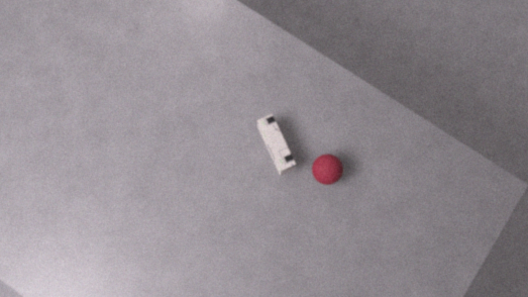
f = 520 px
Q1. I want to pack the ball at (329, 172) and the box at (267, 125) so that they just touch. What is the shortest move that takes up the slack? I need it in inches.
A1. 1.4 inches.

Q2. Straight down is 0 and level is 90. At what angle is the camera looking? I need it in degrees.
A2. 15°.

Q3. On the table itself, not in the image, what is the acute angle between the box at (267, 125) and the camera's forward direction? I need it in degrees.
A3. 22°.

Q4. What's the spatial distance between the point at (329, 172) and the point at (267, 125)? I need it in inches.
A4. 6.6 inches.

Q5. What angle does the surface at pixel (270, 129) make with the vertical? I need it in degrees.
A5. 89°.

